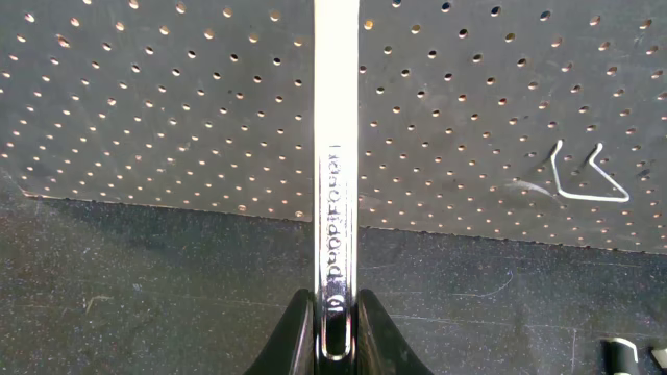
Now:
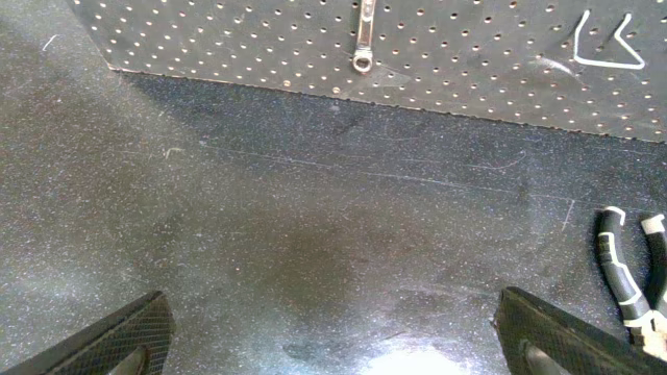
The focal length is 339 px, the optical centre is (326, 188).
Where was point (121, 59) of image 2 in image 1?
[40, 186]
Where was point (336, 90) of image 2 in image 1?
[298, 213]
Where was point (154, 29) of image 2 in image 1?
[82, 156]
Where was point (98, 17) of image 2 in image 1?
[10, 145]
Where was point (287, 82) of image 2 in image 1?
[242, 207]
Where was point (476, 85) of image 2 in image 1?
[452, 206]
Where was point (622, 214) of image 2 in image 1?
[633, 346]
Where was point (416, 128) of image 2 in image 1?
[391, 253]
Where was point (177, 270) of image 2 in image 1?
out of view
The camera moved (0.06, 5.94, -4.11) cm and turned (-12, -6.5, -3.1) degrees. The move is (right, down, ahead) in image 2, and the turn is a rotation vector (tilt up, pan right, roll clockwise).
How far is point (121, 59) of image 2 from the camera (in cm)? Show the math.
In image 1: (40, 186)
Lens distortion: small
Corrected for the turn = (40, 186) rotated by (12, 6.5, 3.1) degrees = (96, 103)
Parallax in y = 103 − 59 = 44 px
Pixels from centre = 103 − 188 = -85 px
Depth = (focal length × move down − pixels from centre × move ahead) ÷ parallax = (339 × 5.94 − (-85) × (-4.11)) ÷ 44 = (2013.66 − 349.35) ÷ 44 = 1664.31 ÷ 44 = 37.8 cm
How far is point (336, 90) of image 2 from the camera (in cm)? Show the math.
In image 1: (298, 213)
Lens distortion: small
Corrected for the turn = (298, 213) rotated by (12, 6.5, 3.1) degrees = (337, 141)
Parallax in y = 141 − 90 = 51 px
Pixels from centre = 141 − 188 = -47 px
Depth = (focal length × move down − pixels from centre × move ahead) ÷ parallax = (339 × 5.94 − (-47) × (-4.11)) ÷ 51 = (2013.66 − 193.17) ÷ 51 = 1820.49 ÷ 51 = 35.7 cm
